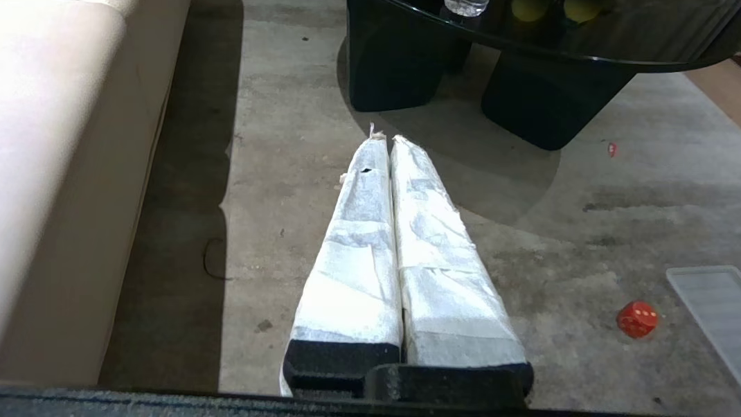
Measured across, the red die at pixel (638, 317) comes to 2.6 in.
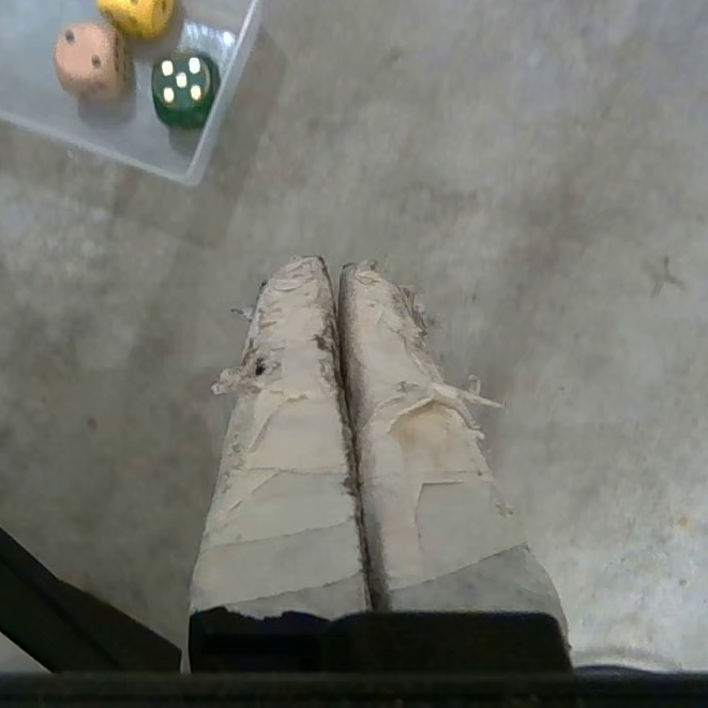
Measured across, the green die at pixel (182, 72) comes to 2.0 in.
